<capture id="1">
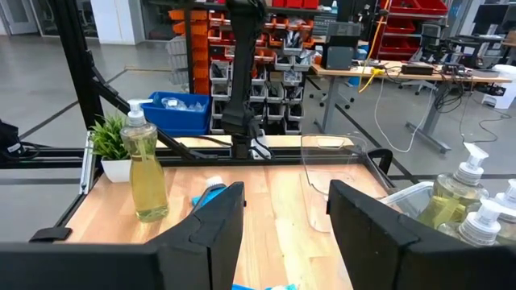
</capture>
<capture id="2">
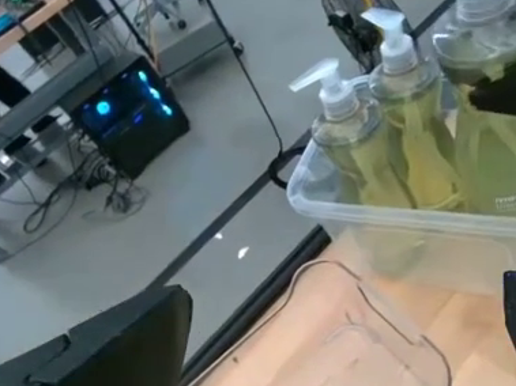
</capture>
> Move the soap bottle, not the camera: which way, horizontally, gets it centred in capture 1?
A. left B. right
B
